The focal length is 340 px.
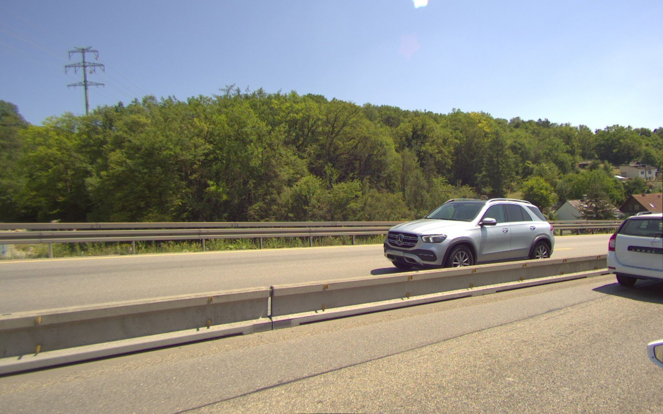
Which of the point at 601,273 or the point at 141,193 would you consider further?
the point at 141,193

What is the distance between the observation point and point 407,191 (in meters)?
70.2

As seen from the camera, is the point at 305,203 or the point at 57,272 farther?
the point at 305,203

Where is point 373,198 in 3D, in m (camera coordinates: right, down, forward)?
(6.32, -1.64, 54.59)

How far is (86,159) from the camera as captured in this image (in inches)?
2587

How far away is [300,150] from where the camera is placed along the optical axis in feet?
227

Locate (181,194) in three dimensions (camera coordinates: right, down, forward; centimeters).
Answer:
(-2426, -226, 5398)

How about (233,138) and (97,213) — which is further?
(97,213)

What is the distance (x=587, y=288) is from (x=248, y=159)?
55.2 metres

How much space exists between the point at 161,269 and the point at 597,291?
889 cm

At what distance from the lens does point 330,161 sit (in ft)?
226

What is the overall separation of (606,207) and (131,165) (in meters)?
85.4

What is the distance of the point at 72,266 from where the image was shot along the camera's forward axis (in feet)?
25.0

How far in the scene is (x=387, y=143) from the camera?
7987cm

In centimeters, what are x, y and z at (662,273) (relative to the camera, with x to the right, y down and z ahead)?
(543, 102, 562)

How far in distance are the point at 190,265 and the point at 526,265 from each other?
7508 mm

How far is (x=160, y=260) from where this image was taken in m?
8.71

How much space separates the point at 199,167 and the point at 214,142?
27.9 ft

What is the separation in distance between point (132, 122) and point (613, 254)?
67741 millimetres

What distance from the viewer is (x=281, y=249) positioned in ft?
36.8

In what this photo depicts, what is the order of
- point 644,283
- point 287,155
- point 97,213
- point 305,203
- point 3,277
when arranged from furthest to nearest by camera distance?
point 97,213 > point 287,155 > point 305,203 > point 644,283 > point 3,277

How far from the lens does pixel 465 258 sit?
294 inches

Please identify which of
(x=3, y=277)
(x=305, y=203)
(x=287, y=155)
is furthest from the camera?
(x=287, y=155)
